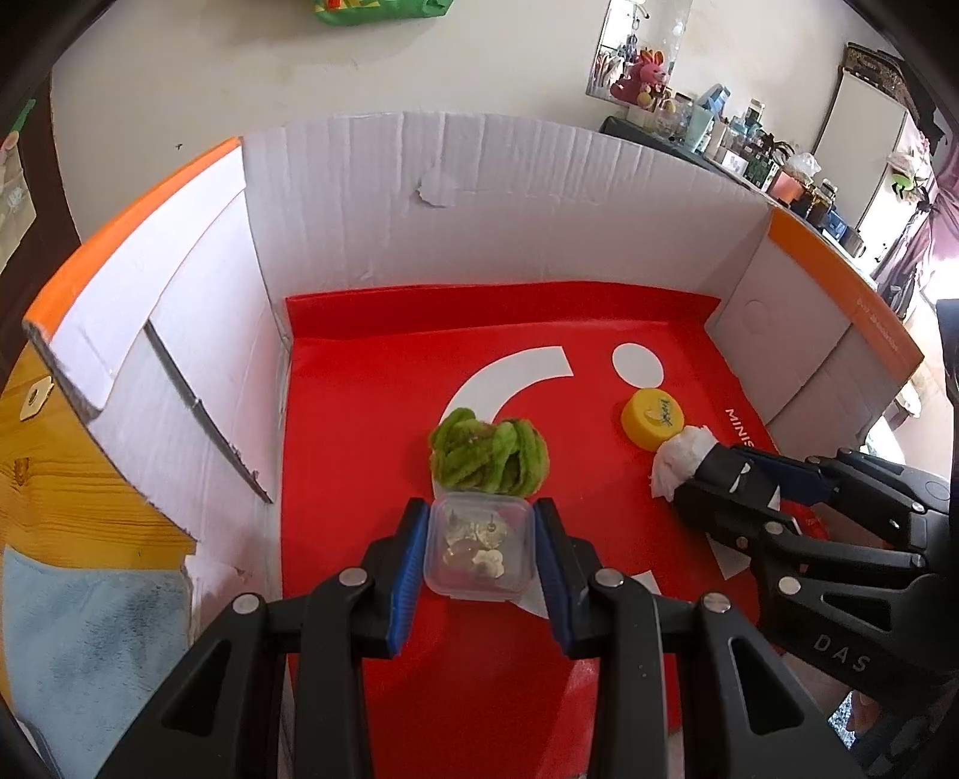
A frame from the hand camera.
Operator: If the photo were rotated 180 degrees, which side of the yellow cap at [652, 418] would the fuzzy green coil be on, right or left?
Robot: Right.
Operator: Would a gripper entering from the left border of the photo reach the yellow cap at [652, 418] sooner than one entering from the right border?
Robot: No.
